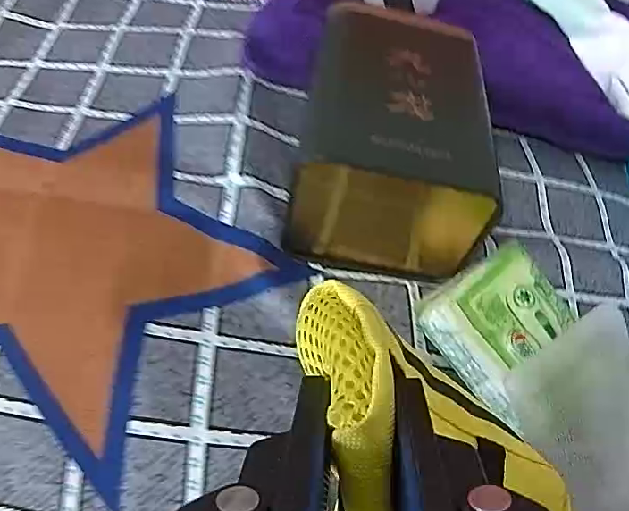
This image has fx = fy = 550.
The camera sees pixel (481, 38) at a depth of 368 millimeters.
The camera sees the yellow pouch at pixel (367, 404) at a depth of 106 millimeters.
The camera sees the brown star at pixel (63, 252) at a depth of 212 millimeters.
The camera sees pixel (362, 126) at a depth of 201 millimeters.
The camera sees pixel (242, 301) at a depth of 219 millimeters.
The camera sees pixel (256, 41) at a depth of 283 millimeters.
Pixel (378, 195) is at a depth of 201 millimeters.
